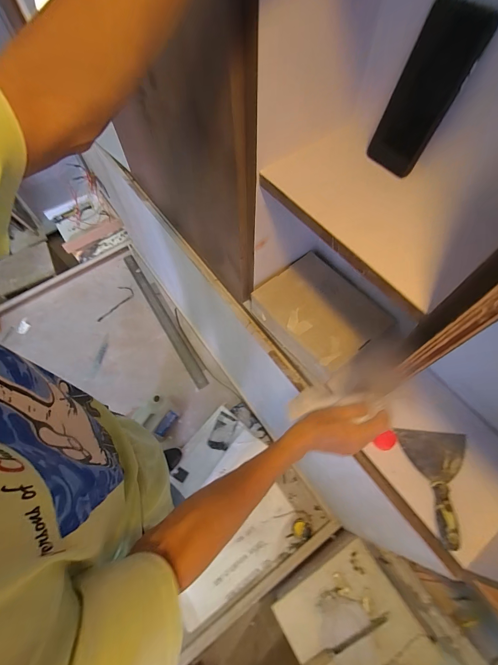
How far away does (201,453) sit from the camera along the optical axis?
127.7 centimetres

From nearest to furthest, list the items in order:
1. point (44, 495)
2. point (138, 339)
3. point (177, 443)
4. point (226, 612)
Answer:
1. point (44, 495)
2. point (226, 612)
3. point (177, 443)
4. point (138, 339)

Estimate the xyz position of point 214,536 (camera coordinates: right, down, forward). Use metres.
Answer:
(-0.043, 0.248, 0.345)

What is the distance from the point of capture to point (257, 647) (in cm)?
120.9

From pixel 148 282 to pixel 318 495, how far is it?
4.550ft

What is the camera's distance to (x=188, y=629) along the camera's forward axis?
975 millimetres

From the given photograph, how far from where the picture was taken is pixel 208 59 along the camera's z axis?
0.426 meters

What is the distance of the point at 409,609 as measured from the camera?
2.851 ft

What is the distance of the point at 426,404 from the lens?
2.075ft

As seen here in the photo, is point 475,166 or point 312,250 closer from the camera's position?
point 475,166

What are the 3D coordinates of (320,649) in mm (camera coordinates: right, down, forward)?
(204, 926, 830)

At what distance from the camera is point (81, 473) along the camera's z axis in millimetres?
249

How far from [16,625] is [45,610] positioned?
1.06 inches

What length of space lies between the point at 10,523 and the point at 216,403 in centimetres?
122.0

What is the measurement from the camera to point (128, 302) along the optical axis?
5.397ft

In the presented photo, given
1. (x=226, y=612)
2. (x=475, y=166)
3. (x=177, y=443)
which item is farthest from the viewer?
(x=177, y=443)

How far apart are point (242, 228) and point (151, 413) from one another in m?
0.853

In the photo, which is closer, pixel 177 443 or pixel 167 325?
pixel 177 443

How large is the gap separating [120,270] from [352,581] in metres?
1.789

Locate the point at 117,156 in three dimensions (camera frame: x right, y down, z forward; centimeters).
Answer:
(-48.5, -64.0, 108.6)

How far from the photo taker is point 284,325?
2.165 feet

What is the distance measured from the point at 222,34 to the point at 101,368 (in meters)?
1.402

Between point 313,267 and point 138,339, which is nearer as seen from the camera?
point 313,267
